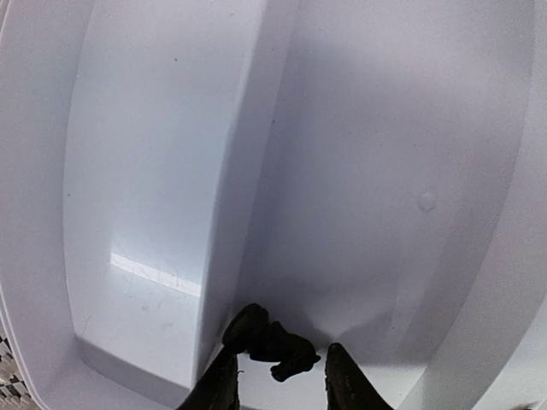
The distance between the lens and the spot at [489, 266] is 7.6 cm.
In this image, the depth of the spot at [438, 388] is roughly 8.0 cm.
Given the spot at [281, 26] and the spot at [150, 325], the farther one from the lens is the spot at [150, 325].
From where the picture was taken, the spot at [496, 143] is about 7.0 cm away.
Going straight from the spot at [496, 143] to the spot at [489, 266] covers 4.0 cm.
